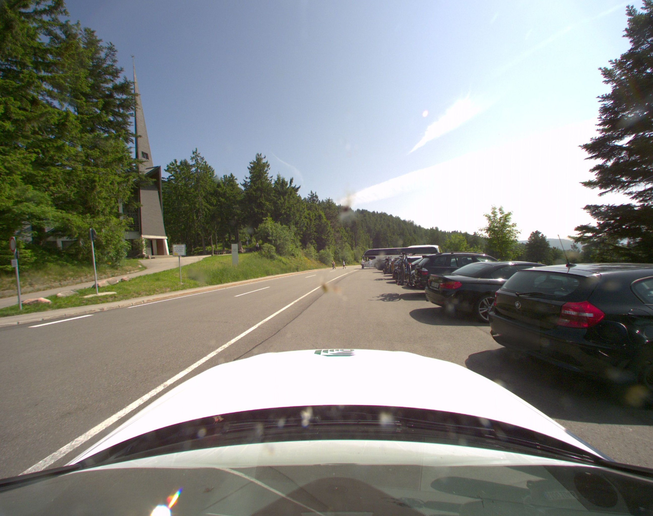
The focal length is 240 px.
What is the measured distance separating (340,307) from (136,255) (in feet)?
119

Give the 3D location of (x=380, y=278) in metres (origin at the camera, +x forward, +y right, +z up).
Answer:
(18.01, 3.63, -1.60)

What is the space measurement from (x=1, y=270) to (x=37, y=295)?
3.00m

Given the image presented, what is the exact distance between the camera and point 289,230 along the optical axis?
1701 inches

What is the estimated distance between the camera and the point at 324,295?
1023 cm

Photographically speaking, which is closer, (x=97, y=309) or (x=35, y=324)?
(x=35, y=324)

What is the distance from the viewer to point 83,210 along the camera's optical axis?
18080 mm

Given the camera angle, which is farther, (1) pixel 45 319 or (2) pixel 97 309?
(2) pixel 97 309

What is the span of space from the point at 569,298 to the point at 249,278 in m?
25.3

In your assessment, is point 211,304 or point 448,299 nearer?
point 448,299

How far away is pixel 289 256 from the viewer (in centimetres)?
4581

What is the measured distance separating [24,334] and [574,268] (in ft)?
36.6

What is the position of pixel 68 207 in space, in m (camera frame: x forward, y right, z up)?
(16.09, -17.29, 3.19)

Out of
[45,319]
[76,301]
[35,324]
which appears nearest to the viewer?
[35,324]

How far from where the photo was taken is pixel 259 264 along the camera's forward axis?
102 ft

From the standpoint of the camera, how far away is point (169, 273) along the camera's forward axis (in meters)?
19.1

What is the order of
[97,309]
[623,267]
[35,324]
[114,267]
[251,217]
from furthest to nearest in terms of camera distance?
[251,217] → [114,267] → [97,309] → [35,324] → [623,267]

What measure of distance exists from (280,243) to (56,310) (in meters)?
33.2

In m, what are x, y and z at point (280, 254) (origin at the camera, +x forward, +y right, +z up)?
(43.76, -9.17, 0.44)

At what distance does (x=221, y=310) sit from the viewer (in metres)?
7.98

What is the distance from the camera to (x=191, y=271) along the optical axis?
20921 millimetres

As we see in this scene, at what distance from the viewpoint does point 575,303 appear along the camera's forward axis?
2.67 metres

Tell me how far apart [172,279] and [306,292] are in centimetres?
1180
